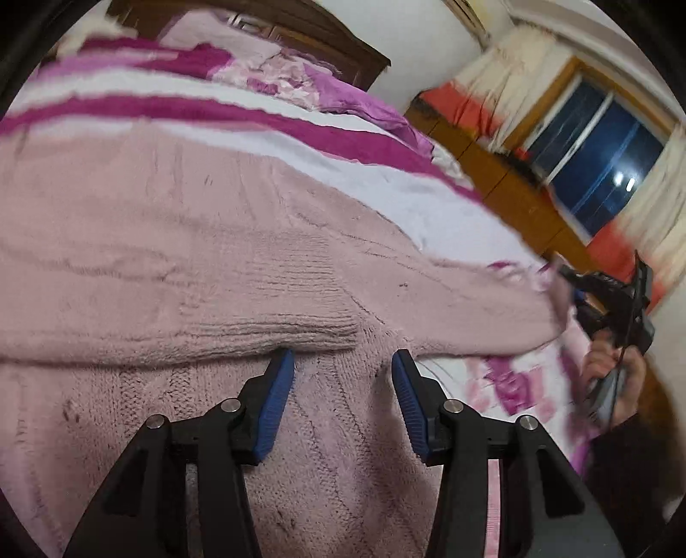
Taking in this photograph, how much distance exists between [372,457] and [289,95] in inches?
27.33

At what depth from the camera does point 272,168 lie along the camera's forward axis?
21.3cm

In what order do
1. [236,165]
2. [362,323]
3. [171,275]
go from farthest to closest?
[236,165] → [362,323] → [171,275]

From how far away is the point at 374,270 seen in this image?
191 mm

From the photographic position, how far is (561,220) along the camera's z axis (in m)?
1.107

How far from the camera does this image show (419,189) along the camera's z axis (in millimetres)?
382

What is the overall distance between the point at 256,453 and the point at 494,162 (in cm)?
192.2

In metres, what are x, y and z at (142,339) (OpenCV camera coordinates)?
(-0.074, 0.019, 0.076)

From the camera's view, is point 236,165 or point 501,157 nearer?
point 236,165

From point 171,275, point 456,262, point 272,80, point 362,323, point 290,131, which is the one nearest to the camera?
point 171,275

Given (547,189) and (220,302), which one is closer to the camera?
(220,302)

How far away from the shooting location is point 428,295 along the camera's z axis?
208 millimetres

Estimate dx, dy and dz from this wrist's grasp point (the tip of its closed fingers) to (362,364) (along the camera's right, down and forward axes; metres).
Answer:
(0.011, 0.004, 0.002)

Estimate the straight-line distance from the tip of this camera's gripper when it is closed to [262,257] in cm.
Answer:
6.7

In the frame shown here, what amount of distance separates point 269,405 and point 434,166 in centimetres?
65.3

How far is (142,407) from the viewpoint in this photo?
68mm

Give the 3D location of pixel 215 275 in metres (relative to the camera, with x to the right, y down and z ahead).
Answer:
(-0.059, -0.006, 0.113)

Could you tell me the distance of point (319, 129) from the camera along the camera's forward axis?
16.78 inches

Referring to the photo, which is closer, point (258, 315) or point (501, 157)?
point (258, 315)

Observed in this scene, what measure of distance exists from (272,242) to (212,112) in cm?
27.5

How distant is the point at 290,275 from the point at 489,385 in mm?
179

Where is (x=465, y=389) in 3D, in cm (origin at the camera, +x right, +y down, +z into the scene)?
(9.0, 7.4, 16.8)

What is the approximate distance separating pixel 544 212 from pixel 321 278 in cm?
165.3

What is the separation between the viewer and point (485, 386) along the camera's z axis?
0.182 metres

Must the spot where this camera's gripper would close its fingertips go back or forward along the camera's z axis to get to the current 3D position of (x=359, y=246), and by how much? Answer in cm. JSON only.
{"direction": "forward", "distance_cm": 7.1}

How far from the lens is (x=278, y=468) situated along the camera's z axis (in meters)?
0.081

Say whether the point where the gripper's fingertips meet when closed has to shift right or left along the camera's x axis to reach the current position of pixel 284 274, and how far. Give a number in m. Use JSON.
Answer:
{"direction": "left", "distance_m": 0.030}
